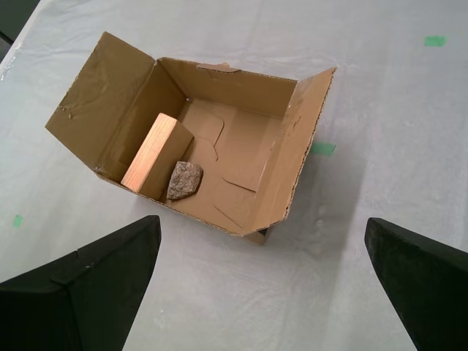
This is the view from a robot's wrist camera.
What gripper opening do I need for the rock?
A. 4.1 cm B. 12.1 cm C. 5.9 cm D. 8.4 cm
A
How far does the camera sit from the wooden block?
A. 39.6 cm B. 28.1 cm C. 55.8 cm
A
